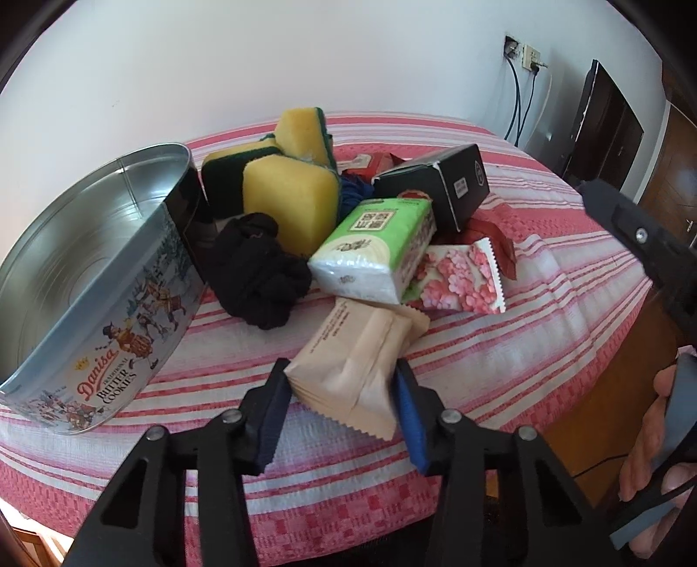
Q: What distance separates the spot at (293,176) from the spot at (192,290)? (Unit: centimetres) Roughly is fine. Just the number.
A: 9
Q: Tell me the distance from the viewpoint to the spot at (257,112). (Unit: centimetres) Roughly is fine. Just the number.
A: 41
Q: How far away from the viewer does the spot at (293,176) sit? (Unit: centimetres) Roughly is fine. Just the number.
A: 14
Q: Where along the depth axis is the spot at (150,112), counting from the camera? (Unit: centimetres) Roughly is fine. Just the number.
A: 31
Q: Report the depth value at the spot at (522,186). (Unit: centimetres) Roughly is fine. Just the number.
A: 28
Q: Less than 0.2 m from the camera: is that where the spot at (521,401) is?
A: Yes.
